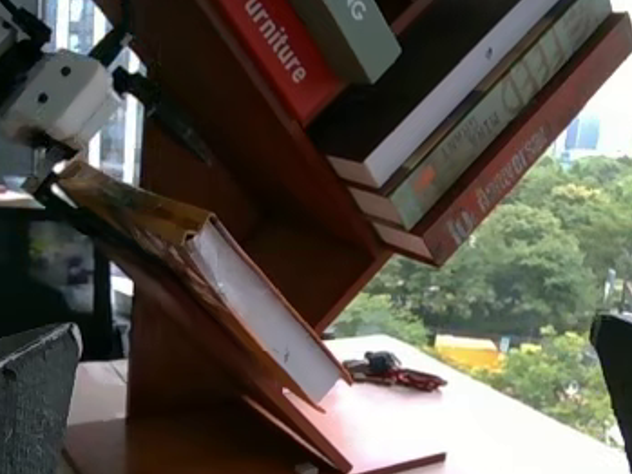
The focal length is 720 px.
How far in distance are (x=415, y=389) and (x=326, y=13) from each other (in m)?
0.478

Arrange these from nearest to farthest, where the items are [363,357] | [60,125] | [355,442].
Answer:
[60,125]
[355,442]
[363,357]

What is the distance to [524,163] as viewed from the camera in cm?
46.6

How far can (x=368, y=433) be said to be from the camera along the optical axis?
0.645 metres

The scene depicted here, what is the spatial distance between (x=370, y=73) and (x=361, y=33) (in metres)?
0.023

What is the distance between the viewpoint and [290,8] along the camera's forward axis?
1.347 ft

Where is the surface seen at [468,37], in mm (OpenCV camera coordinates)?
(92, -122, 448)

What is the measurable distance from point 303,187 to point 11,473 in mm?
424

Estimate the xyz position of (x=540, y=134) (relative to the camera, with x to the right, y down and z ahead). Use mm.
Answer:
(142, -65, 465)

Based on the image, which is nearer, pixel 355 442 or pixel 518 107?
pixel 518 107

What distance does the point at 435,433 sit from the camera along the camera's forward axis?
0.665m

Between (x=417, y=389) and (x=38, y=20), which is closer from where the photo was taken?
(x=38, y=20)

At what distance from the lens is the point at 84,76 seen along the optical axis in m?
0.401

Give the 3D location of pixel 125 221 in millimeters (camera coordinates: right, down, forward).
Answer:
(-112, -9, 415)

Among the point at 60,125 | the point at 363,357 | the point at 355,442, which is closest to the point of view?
the point at 60,125

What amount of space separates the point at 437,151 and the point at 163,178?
223mm

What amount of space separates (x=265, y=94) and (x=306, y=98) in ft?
0.081

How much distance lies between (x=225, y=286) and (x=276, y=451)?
236mm

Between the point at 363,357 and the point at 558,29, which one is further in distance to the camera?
the point at 363,357

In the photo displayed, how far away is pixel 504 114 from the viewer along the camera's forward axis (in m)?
0.460

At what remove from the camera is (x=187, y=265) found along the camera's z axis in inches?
15.12

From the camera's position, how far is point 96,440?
21.86 inches

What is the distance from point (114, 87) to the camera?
0.439 meters
